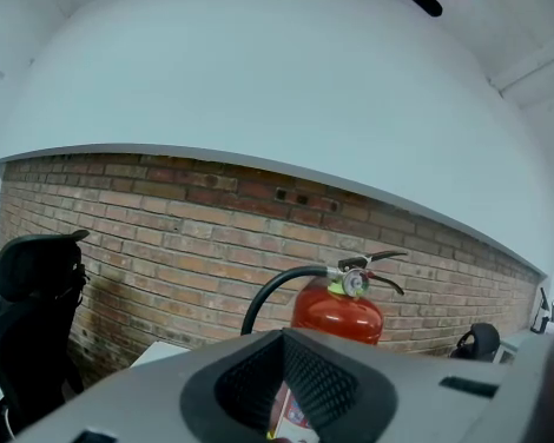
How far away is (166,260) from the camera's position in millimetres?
566

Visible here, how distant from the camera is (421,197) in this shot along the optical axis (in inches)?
19.70

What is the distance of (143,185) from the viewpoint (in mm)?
587

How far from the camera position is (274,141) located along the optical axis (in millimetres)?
477

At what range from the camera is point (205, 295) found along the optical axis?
1.848 feet

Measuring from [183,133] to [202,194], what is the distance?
212mm

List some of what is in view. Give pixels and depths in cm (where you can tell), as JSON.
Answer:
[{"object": "red brick wall", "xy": [176, 233], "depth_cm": 57.9}, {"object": "black office chair", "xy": [33, 291]}, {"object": "red metal cylinder", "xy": [337, 313], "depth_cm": 18.8}]

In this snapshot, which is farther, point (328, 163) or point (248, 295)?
point (248, 295)

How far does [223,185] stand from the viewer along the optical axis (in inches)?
23.91

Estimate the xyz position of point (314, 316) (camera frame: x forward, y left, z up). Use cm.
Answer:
(19.4, -4.5, -11.5)

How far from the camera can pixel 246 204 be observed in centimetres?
60.7

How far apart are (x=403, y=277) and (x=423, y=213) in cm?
27.3

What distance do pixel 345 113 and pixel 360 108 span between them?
0.199 feet

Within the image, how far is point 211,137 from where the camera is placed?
1.535 ft

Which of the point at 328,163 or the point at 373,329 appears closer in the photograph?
the point at 373,329

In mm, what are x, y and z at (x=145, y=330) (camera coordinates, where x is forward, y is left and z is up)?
(526, 519, -412)

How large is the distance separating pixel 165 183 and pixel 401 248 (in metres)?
0.949

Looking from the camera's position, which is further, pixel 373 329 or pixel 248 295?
pixel 248 295
